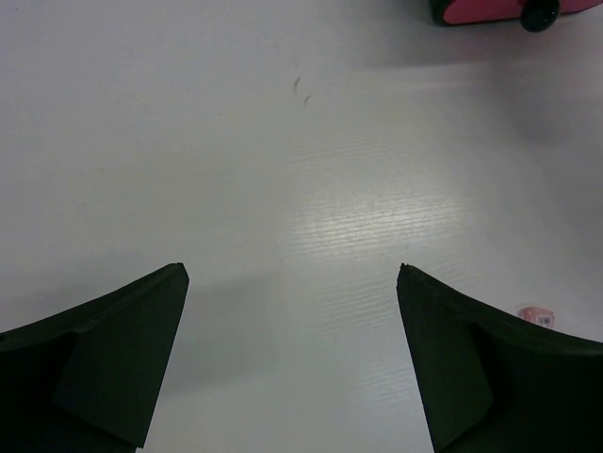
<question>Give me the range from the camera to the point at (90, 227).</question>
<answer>289 mm.</answer>
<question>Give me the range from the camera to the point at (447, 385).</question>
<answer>99 mm.</answer>
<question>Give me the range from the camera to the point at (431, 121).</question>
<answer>344 mm.</answer>
